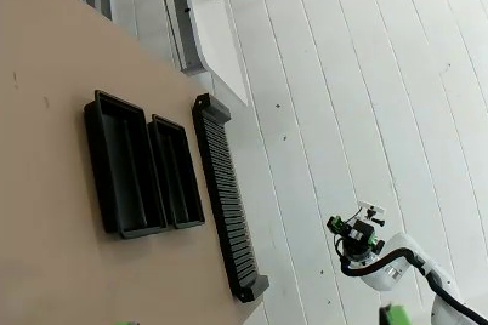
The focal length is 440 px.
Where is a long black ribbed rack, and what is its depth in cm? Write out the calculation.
Position in the image: (209, 113)
Endpoints: (205, 95), (252, 299)
Size in pixels = √((252 − 205)² + (299 − 95)²) = 209 px
Physical size ≈ 46.8 cm
Distance from the camera = focal length × physical size ÷ size in pixels = 440 × 46.8 ÷ 209 = 98.5 cm
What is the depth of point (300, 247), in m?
2.105
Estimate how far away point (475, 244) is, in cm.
194.3
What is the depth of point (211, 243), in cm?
88.5
